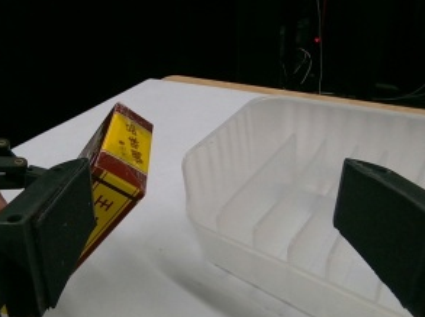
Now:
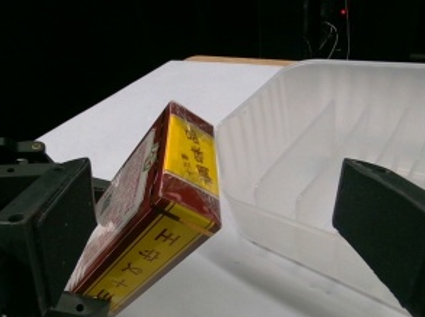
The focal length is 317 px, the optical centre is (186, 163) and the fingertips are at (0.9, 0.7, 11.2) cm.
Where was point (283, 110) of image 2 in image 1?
[249, 140]
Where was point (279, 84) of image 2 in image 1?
[246, 116]
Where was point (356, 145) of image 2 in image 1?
[314, 174]
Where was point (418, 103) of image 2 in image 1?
[367, 141]
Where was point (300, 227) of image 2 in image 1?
[257, 254]
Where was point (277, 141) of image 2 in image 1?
[242, 169]
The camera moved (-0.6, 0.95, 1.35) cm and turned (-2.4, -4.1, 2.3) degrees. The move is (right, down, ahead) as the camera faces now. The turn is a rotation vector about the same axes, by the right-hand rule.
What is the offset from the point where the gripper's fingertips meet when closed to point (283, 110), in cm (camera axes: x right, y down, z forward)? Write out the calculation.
Same point in image 1: (249, 140)
Lens distortion: small
Corrected for the turn = (249, 140) rotated by (2.4, 4.1, -2.3) degrees = (272, 123)
Shift in y = 123 - 110 = 13 px
Pixels from centre = 123 - 163 = -40 px
Depth = (focal length * move down - pixels from centre * move ahead) / shift = (317 * 0.95 - (-40) * 1.35) / 13 = (301.15 - (-54)) / 13 = 355.15 / 13 = 27.3 cm
Right of the camera = (x - centre x) * depth / focal length = (283 - 186) * 27.3 / 317 = 8.4 cm
Down from the camera = (y - centre y) * depth / focal length = (110 - 163) * 27.3 / 317 = -4.6 cm
From the fingertips = (right, down, depth) - fingertips = (8.4, -4.6, 27.3) - (0.9, 0.7, 11.2) = (7.5, -5.3, 16.1) cm
If I closed now, would that point be between the fingertips? no
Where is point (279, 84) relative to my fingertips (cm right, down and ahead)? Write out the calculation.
Same point in image 1: (246, 116)
Lens distortion: small
Corrected for the turn = (246, 116) rotated by (2.4, 4.1, -2.3) degrees = (268, 99)
Shift in y = 99 - 84 = 15 px
Pixels from centre = 99 - 163 = -64 px
Depth = (focal length * move down - pixels from centre * move ahead) / shift = (317 * 0.95 - (-64) * 1.35) / 15 = (301.15 - (-86.4)) / 15 = 387.55 / 15 = 25.8 cm
Right of the camera = (x - centre x) * depth / focal length = (279 - 186) * 25.8 / 317 = 7.6 cm
Down from the camera = (y - centre y) * depth / focal length = (84 - 163) * 25.8 / 317 = -6.4 cm
From the fingertips = (right, down, depth) - fingertips = (7.6, -6.4, 25.8) - (0.9, 0.7, 11.2) = (6.7, -7.1, 14.6) cm
If I closed now, would that point be between the fingertips? no
